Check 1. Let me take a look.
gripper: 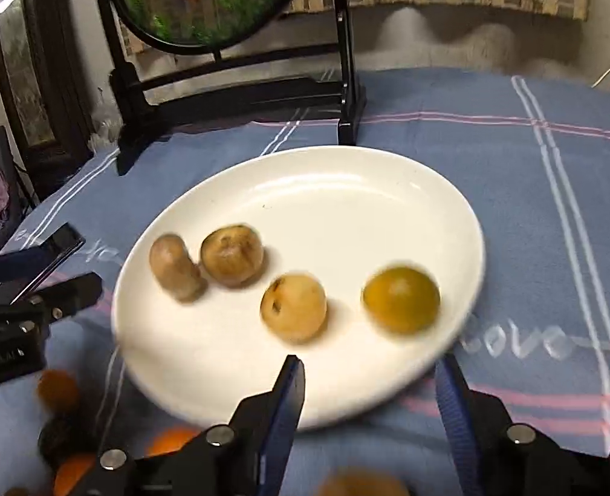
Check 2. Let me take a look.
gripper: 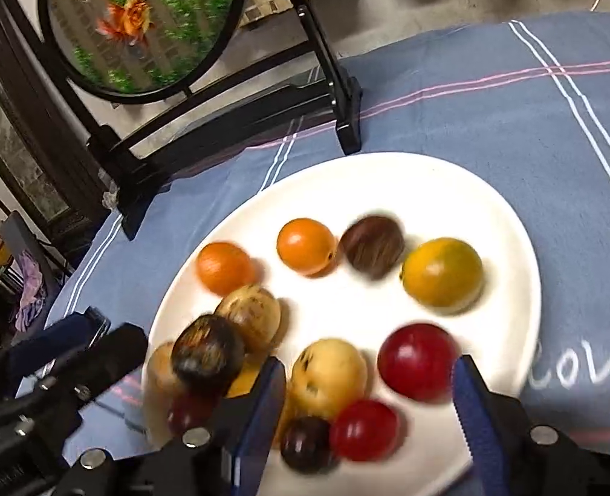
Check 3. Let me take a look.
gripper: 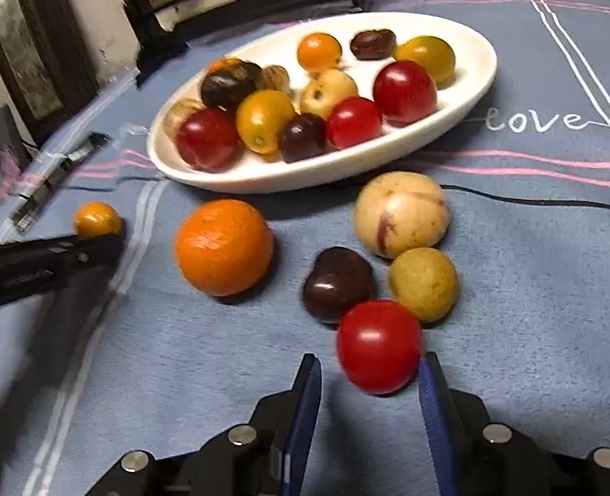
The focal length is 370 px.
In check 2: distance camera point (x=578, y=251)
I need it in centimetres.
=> 16.3
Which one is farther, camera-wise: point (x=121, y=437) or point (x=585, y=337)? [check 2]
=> point (x=121, y=437)
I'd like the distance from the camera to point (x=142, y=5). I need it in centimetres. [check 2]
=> 32.8
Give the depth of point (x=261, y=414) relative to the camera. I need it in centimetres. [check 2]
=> 9.2
